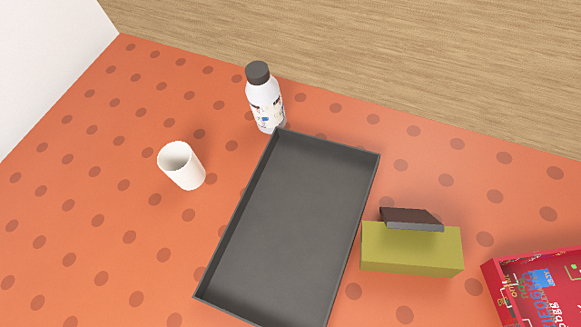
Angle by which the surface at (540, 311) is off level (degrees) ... 0
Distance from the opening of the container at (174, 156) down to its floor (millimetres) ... 54
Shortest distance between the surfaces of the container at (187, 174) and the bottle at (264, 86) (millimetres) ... 98
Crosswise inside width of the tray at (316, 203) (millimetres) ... 144
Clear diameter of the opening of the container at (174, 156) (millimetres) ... 44
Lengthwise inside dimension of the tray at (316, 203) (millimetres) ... 239
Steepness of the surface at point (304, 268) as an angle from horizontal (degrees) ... 0
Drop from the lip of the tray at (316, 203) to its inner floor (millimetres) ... 24
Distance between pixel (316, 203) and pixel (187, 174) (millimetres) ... 171
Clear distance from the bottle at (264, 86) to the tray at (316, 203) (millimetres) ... 7
